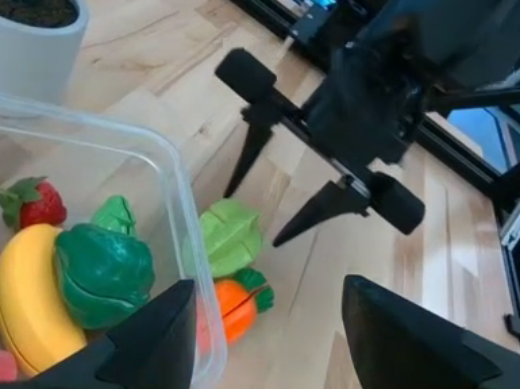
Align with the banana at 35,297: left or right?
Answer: Going by the photo, left.
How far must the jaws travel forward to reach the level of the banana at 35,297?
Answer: Around 9.1 cm to go.
